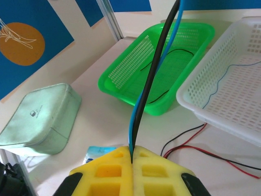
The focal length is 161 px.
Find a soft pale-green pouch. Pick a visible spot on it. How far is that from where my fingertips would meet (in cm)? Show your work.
Where the fingertips would meet: at (132, 155), depth ~ 9.4 cm
Soft pale-green pouch: at (37, 118), depth ~ 54.1 cm
Forward = object depth - fingertip depth = 54.1 - 9.4 = 44.7 cm
Right of the fingertips ~ -31.7 cm
Down from the fingertips ~ 3.6 cm
Total distance = sqrt(forward**2 + right**2 + down**2) = sqrt(44.7**2 + (-31.7)**2 + 3.6**2) = 54.9 cm
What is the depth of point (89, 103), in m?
0.627
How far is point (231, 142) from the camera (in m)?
0.359
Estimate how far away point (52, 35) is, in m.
0.693
